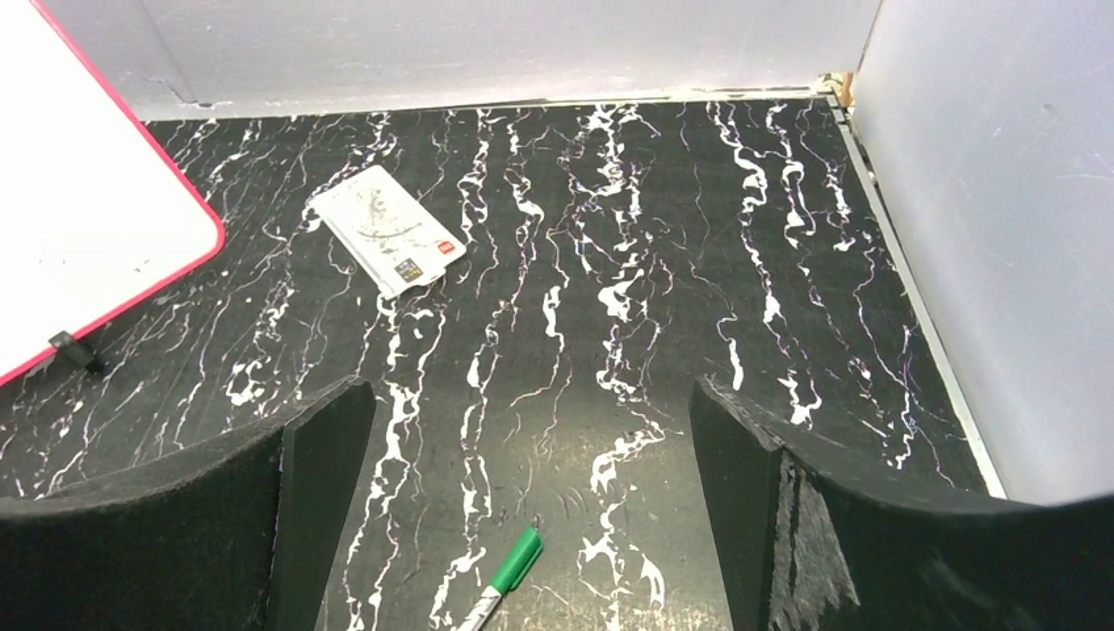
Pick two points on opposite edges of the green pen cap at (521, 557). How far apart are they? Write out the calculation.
True span ≈ 3.9 cm
Edge pixels: (499, 590), (538, 534)
Span in the image = √((538 − 499)² + (590 − 534)²) = 68 px
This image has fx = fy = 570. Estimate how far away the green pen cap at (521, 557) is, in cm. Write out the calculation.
Distance = focal length × true span / span in the image = 570 × 3.9 / 68 = 32.7 cm
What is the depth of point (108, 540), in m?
0.061
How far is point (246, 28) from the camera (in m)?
0.631
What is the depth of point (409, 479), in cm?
39.1
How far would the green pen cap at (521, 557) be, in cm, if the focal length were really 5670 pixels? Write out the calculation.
Distance = focal length × true span / span in the image = 5670 × 3.9 / 68 = 325.2 cm
